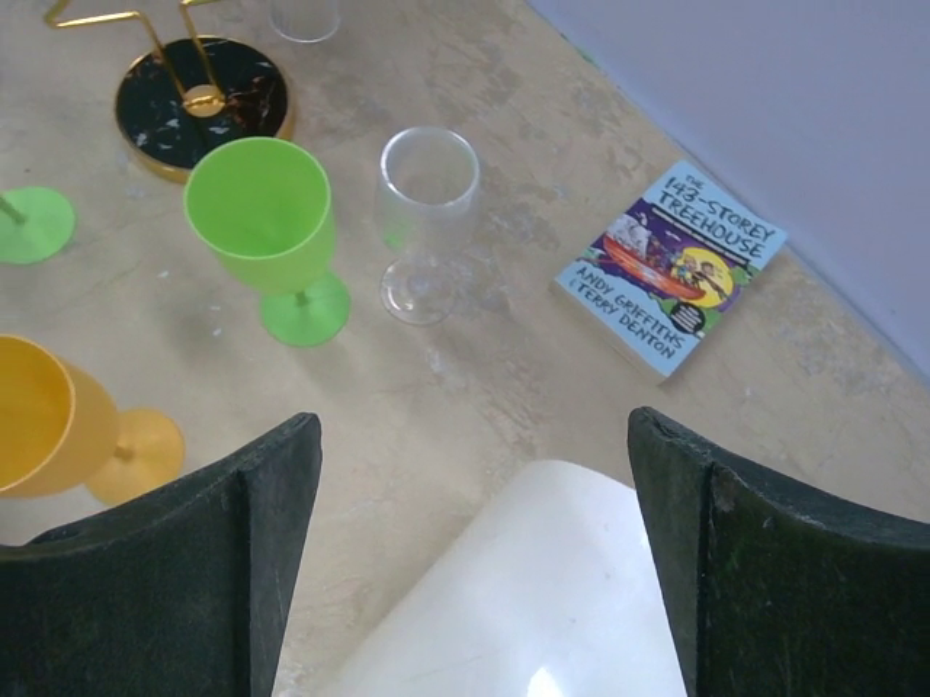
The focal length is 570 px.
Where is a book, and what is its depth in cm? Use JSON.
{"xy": [663, 275], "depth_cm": 51.9}
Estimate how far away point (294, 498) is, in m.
0.13
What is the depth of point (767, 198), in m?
0.57
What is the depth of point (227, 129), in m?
0.51
